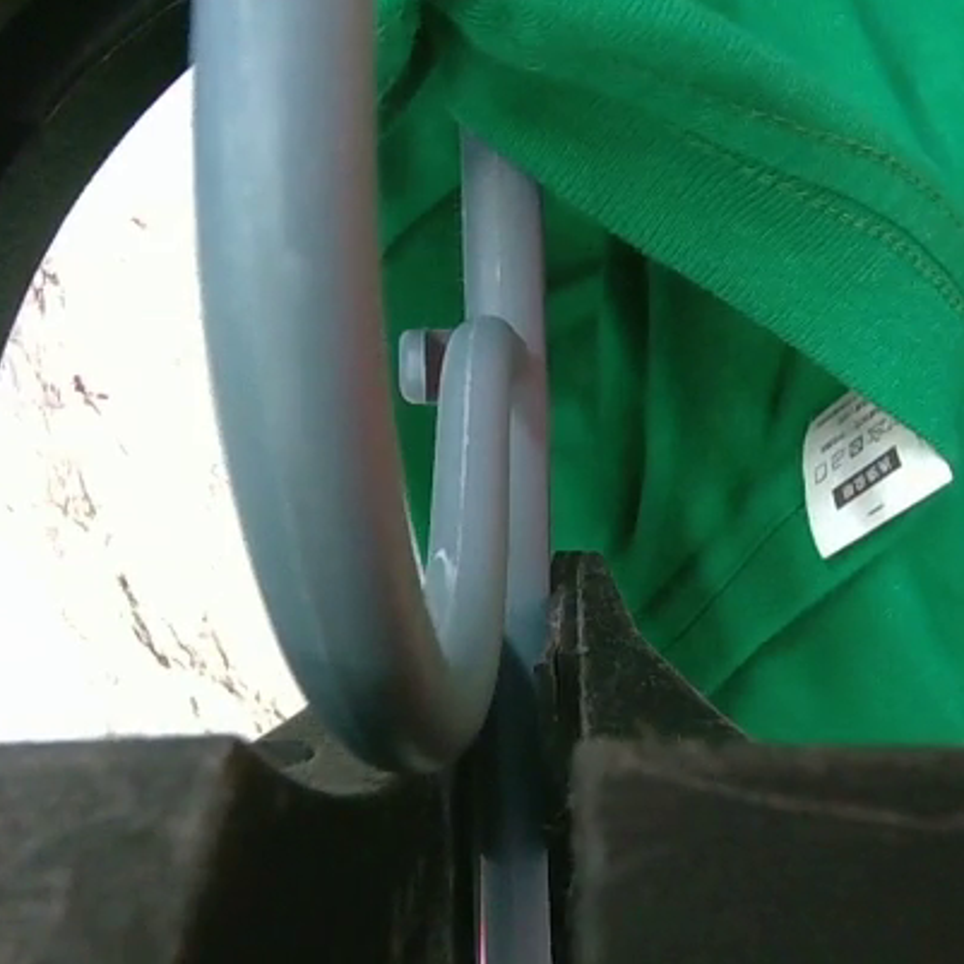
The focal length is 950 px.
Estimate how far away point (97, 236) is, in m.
0.277
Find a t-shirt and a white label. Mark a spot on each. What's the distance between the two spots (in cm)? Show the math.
T-shirt: at (962, 145), depth ~ 19.5 cm
White label: at (871, 467), depth ~ 17.8 cm
Offset in the image plane ~ 7.1 cm
Depth offset = 19.5 - 17.8 = 1.7 cm
Distance = sqrt(offset in the image plane**2 + depth offset**2) = sqrt(7.1**2 + 1.7**2) = 7.3 cm
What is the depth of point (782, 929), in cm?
3.0
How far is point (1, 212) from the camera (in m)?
0.106
